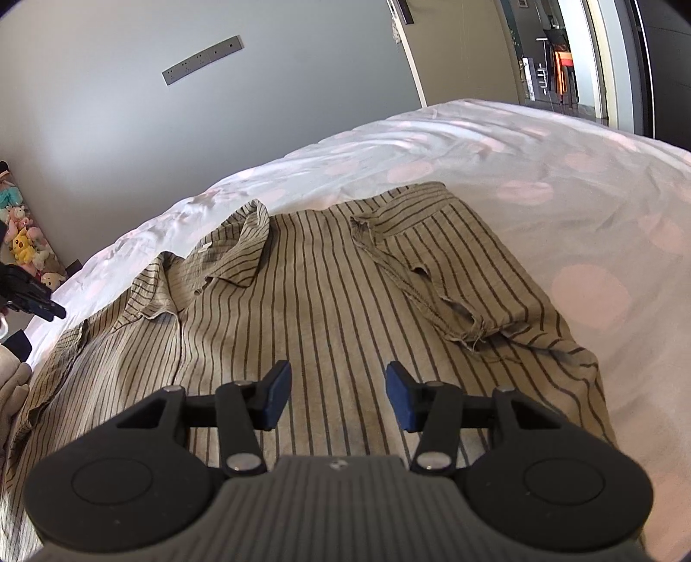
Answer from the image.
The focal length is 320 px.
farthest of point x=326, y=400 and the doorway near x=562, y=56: the doorway near x=562, y=56
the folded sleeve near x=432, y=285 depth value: 9.7in
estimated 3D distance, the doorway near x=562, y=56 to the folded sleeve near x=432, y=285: 131.2in
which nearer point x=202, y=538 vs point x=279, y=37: point x=202, y=538
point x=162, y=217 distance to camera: 34.0in
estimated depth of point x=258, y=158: 60.8in
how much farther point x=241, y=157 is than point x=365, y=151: 34.9in
